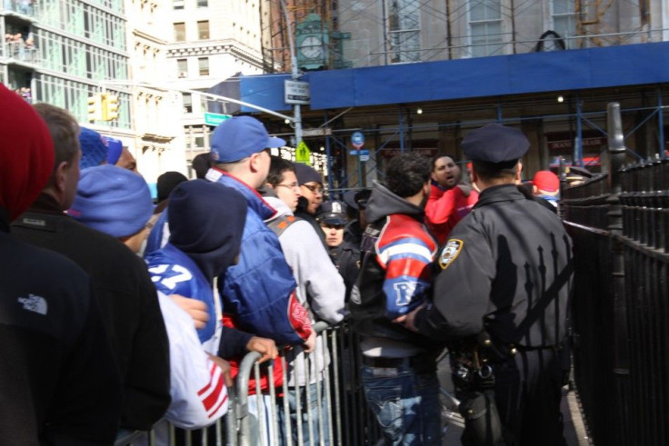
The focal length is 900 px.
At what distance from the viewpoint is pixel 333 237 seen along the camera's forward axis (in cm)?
793

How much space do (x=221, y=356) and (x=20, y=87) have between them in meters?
64.2

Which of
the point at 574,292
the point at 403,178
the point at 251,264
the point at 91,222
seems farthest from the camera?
the point at 574,292

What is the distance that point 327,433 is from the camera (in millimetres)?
5070

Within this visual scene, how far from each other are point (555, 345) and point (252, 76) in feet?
84.1

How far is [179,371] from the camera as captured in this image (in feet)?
9.18

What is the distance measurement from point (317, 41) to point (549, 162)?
881cm

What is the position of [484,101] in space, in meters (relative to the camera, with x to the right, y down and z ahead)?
(4.66, -3.77, 27.97)

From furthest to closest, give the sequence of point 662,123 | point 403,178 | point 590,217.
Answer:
point 662,123
point 590,217
point 403,178

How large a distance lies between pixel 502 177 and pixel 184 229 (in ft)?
5.77

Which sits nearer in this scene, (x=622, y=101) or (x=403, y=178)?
(x=403, y=178)

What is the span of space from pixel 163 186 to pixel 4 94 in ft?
16.8

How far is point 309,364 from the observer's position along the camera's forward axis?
15.6ft

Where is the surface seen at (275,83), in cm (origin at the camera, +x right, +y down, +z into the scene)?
(-191, -457, 2947)

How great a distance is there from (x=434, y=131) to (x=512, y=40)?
4052mm

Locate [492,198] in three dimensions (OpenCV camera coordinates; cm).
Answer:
(78, -12, 444)

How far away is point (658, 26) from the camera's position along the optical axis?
28375 millimetres

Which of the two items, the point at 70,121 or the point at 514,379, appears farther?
the point at 514,379

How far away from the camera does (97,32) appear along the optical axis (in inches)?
3034

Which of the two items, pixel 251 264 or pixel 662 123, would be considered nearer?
pixel 251 264

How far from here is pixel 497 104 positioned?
2705 cm

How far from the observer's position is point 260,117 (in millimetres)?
31922

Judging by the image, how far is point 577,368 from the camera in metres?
7.13
